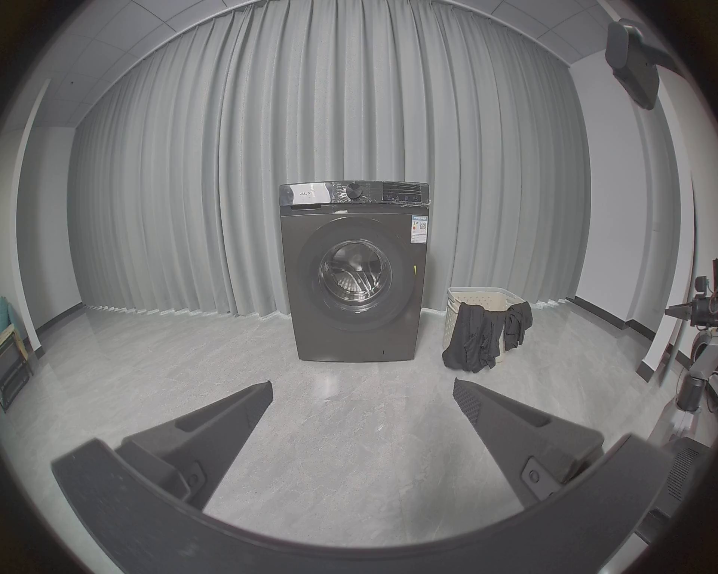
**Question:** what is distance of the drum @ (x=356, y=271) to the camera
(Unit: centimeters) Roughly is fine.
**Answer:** ~80 cm

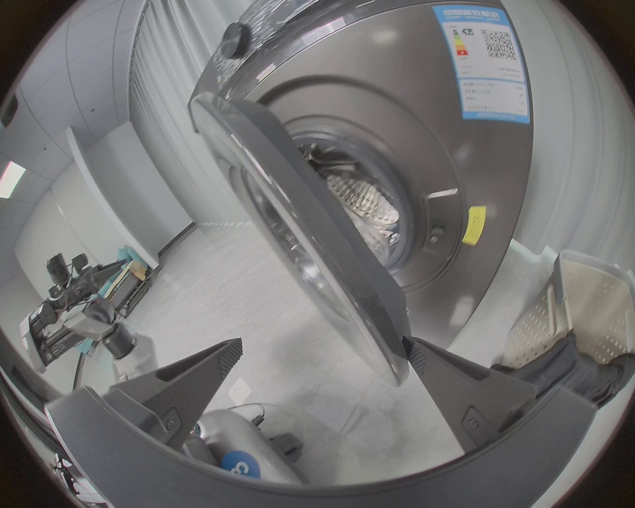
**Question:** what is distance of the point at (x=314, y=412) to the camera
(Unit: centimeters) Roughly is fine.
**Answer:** ~43 cm

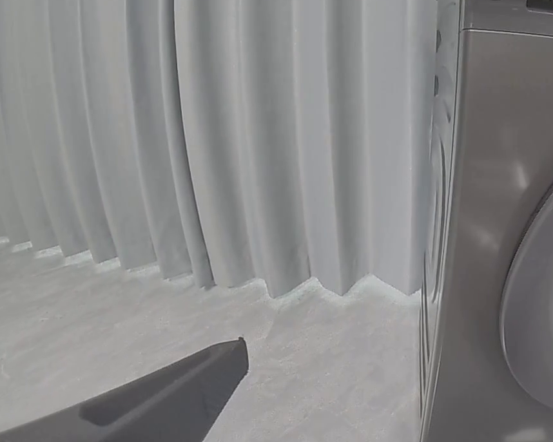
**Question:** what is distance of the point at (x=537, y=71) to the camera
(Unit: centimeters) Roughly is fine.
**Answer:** ~20 cm

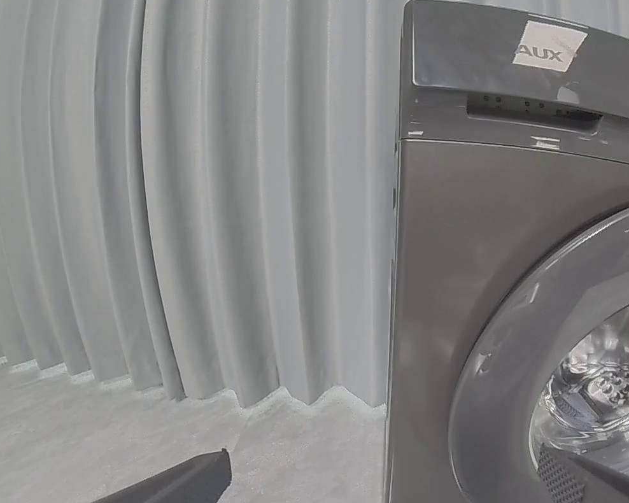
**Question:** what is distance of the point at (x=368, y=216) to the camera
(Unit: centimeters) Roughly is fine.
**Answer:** ~79 cm

